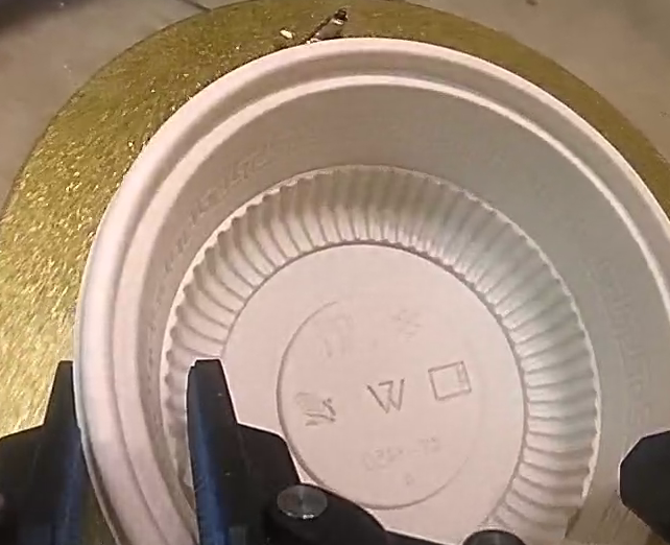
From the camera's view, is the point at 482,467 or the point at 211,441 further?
the point at 482,467

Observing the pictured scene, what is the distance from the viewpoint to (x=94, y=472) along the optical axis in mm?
90

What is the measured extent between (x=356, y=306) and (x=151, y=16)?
20.2 cm

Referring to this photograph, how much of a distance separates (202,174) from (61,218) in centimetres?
9.7

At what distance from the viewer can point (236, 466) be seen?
90 millimetres

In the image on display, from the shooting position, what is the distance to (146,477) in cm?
8.9

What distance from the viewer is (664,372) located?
145 mm

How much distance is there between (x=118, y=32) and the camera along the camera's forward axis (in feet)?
0.899

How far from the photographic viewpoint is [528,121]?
0.160 m

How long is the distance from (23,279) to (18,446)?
0.365 feet

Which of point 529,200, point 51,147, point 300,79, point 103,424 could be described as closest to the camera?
point 103,424

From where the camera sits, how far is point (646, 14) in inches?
17.80

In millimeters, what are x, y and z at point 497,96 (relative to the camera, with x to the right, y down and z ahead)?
(43, -43, 158)

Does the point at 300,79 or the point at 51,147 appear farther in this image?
the point at 51,147

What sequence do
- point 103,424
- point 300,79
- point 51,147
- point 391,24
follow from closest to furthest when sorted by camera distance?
point 103,424 → point 300,79 → point 51,147 → point 391,24

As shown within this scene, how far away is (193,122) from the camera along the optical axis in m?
0.120

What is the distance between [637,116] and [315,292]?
29.8 centimetres

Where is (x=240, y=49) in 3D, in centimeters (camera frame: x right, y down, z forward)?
(-3.7, -9.3, 25.7)

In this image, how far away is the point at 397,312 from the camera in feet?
0.551

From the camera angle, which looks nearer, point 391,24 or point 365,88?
point 365,88

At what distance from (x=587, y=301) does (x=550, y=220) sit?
2.4 cm

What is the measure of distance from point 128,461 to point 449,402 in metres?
0.095

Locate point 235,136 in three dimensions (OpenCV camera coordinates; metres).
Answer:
(-0.020, -0.028, 0.127)
